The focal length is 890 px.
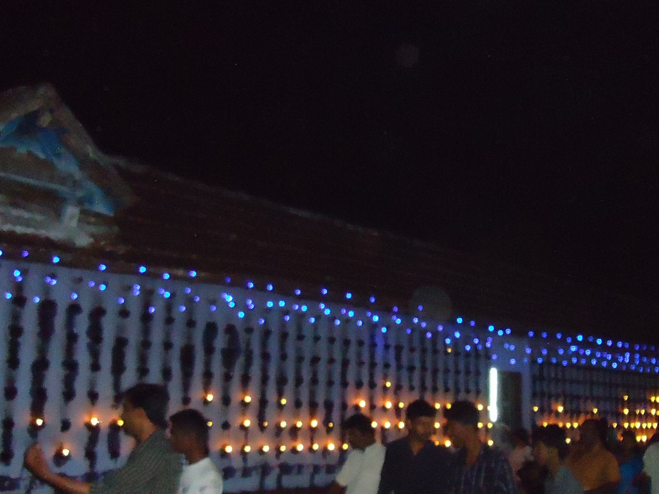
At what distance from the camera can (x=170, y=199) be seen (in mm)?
10970

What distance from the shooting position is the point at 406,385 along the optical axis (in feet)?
40.8

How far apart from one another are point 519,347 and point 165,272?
7476 mm

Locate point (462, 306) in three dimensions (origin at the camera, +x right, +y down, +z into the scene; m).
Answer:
(2.03, 0.91, 13.48)

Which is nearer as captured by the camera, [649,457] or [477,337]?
[649,457]

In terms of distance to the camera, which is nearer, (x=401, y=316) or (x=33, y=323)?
(x=33, y=323)

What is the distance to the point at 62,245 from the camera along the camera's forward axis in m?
8.68

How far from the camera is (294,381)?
11.0 meters

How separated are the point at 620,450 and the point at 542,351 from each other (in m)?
5.20

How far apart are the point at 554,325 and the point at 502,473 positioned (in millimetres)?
9709

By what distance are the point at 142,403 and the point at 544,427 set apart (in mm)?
3070

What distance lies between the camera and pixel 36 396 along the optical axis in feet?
28.2

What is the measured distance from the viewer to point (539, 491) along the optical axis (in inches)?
344

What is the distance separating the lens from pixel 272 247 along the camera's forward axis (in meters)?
11.4

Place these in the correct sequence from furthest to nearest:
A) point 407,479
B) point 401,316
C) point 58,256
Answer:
point 401,316
point 58,256
point 407,479

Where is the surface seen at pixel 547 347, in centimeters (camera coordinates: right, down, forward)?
(384, 177, 1552)

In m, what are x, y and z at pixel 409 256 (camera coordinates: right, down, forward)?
(1.25, 0.15, 13.90)

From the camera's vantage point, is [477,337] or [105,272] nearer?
[105,272]

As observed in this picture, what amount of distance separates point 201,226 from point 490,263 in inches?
267

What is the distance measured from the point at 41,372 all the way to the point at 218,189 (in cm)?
406

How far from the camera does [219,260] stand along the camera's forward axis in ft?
33.8

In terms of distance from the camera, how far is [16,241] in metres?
8.32

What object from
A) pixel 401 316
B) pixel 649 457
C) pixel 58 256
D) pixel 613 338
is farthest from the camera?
pixel 613 338
